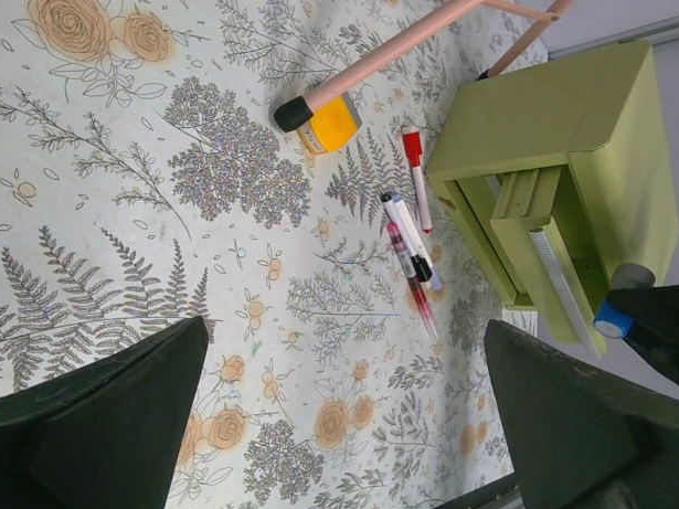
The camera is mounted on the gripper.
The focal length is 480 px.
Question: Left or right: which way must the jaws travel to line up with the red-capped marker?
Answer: right

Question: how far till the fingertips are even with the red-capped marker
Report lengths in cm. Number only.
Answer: 32.9

